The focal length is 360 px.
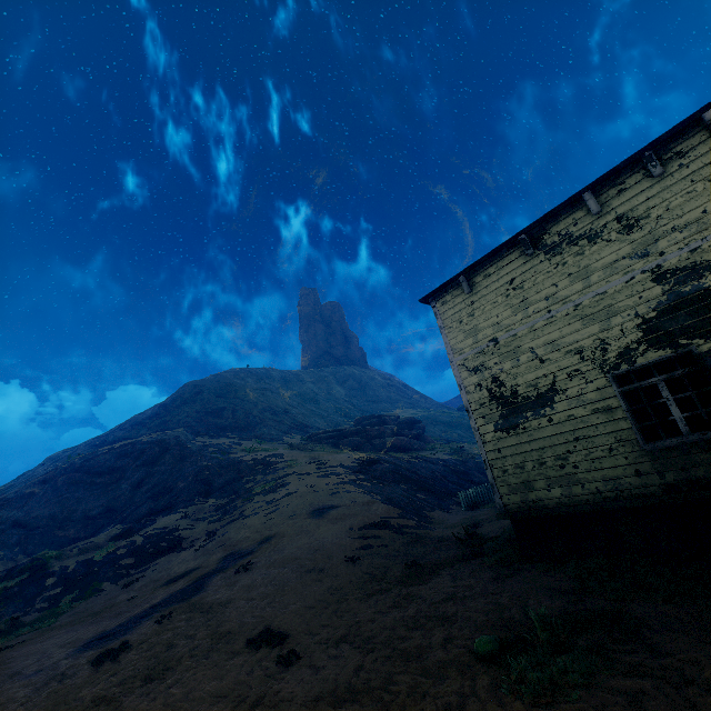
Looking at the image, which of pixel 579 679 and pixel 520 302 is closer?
pixel 579 679

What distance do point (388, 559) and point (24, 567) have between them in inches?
806

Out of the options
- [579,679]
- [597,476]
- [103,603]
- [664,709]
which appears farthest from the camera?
[103,603]

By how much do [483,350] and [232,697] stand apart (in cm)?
828

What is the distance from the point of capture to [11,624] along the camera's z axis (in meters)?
13.0

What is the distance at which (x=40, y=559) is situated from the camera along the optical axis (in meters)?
19.0

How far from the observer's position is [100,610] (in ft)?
40.3

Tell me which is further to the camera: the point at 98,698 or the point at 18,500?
the point at 18,500

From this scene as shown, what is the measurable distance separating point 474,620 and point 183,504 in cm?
2129

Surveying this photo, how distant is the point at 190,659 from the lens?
256 inches

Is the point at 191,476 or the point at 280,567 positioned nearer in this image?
the point at 280,567

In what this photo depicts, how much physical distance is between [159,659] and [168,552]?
39.3 ft

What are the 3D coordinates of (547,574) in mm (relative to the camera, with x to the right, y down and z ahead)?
(3788, 4337, 7027)

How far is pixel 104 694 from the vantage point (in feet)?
19.1

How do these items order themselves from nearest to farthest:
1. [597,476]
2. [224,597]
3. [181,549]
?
1. [597,476]
2. [224,597]
3. [181,549]

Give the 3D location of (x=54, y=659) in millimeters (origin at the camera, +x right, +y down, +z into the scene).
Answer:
(-7113, 7191, 8414)

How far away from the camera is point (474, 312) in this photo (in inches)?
377

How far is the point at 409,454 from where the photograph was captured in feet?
99.6

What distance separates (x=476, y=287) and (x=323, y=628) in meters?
8.55

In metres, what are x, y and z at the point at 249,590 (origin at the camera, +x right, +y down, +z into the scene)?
(-2.88, 6.38, 9.65)

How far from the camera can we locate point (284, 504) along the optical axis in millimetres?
17438

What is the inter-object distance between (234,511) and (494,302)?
17.4 meters

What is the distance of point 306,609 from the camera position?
25.8ft
